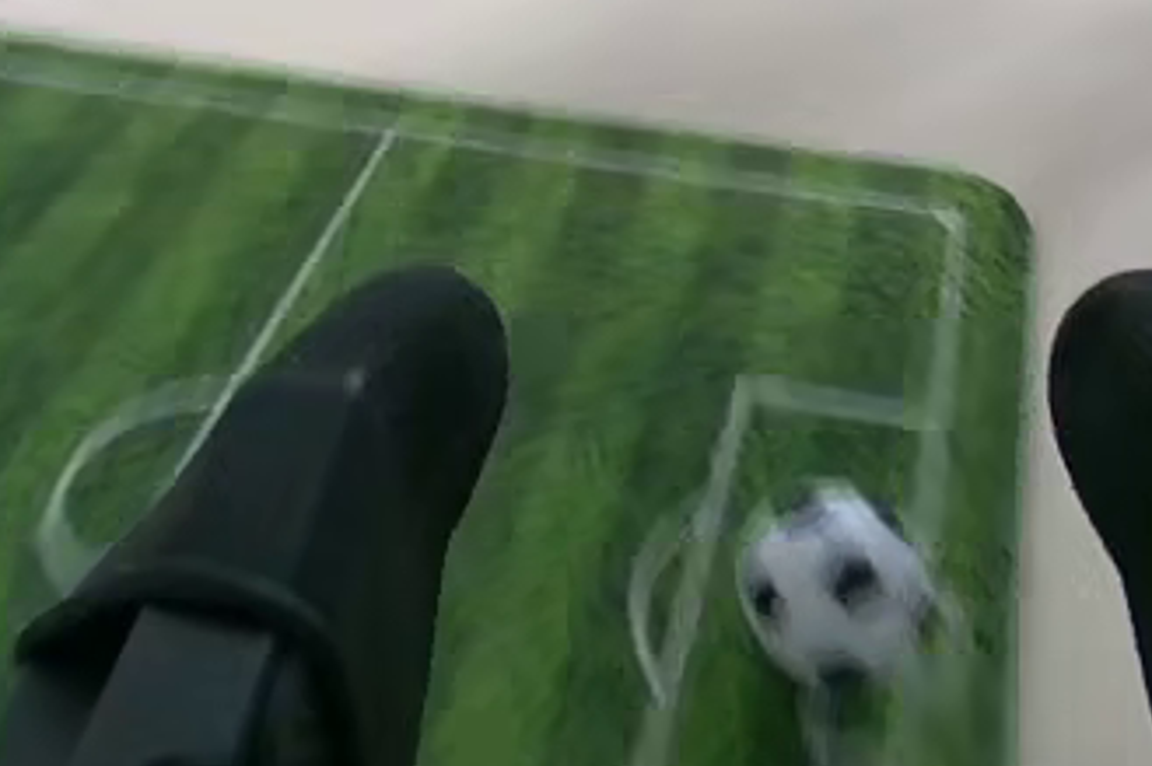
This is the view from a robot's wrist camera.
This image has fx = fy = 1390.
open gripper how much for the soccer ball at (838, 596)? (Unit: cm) I'd say 2.3 cm.
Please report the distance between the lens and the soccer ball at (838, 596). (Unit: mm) Close to 167 mm.
